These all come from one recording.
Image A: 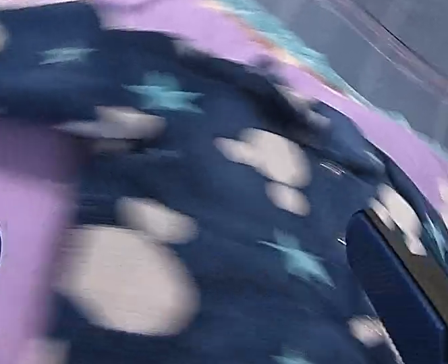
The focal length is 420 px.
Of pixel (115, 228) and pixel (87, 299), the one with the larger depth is pixel (115, 228).
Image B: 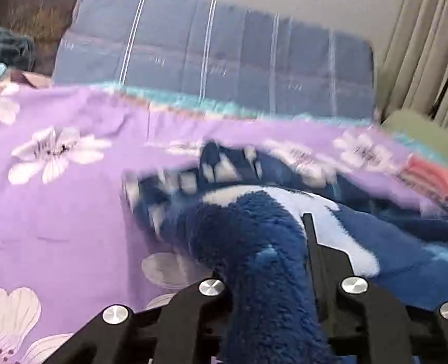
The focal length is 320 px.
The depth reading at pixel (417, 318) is 2.6 in.
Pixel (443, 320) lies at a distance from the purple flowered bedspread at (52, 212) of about 19.6 in.
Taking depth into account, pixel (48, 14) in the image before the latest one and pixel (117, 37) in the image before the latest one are 2.9 in apart.
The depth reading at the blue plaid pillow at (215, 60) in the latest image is 48.2 in.
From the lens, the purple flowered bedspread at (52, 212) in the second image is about 17.5 in away.
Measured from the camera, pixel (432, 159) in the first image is 33.5 in away.
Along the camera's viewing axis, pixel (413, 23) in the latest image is 57.3 in out.
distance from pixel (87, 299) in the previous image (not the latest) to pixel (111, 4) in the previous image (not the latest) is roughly 17.3 in
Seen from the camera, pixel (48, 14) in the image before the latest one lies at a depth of 10.8 in.
